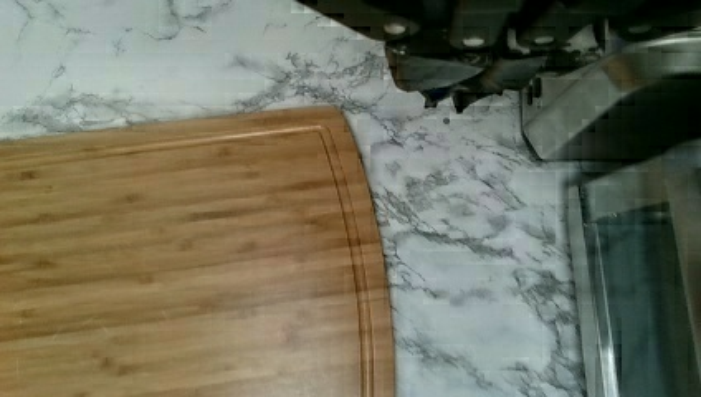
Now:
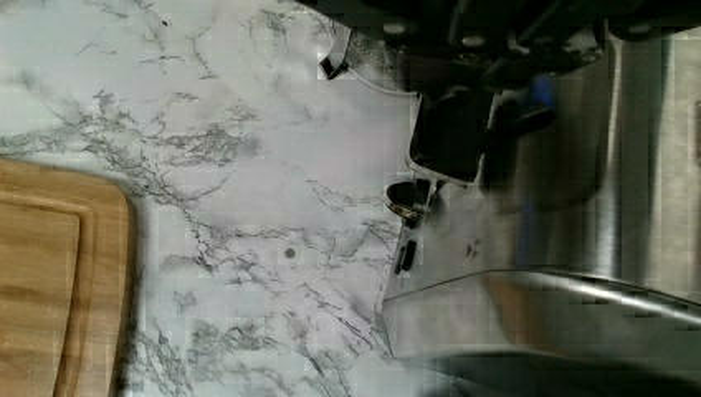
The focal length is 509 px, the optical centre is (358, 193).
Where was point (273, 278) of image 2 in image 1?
[441, 139]
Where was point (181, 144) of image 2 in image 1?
[352, 72]
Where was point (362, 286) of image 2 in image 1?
[501, 128]
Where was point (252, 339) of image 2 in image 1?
[442, 179]
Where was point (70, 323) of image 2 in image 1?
[339, 194]
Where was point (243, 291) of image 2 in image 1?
[426, 152]
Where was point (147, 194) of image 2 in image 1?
[345, 110]
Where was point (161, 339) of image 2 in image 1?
[388, 194]
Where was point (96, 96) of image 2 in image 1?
[287, 58]
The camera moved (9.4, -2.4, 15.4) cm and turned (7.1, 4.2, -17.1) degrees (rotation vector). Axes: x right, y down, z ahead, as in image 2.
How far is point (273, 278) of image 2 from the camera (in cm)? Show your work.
Match in image 1: (441, 139)
Lens distortion: small
Without the rotation = (441, 139) rotated by (-7.1, -4.2, 17.1) degrees = (406, 223)
Parallax in x = 406 - 273 = 133 px
Pixels from centre = 406 - 358 = 48 px
Depth = (focal length * move right - pixels from centre * move ahead) / parallax = (509 * 9.4 - 48 * 15.4) / 133 = (4784.6 - 739.2) / 133 = 4045.4 / 133 = 30.4 cm
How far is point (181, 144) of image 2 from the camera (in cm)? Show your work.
Match in image 1: (352, 72)
Lens distortion: small
Without the rotation = (352, 72) rotated by (-7.1, -4.2, 17.1) degrees = (342, 134)
Parallax in x = 342 - 181 = 161 px
Pixels from centre = 342 - 358 = -16 px
Depth = (focal length * move right - pixels from centre * move ahead) / parallax = (509 * 9.4 - (-16) * 15.4) / 161 = (4784.6 - (-246.4)) / 161 = 5031 / 161 = 31.2 cm
